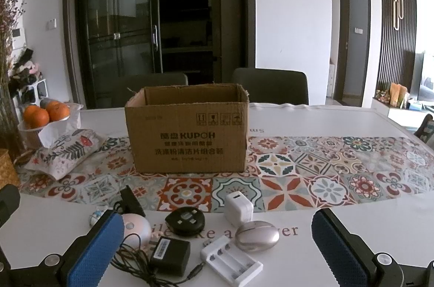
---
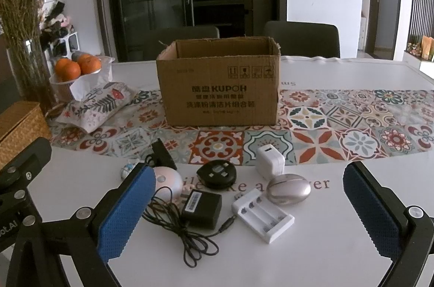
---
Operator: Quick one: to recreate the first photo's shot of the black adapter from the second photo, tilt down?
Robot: no
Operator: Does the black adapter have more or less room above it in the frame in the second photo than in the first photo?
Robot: less
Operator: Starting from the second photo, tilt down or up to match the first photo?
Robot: up
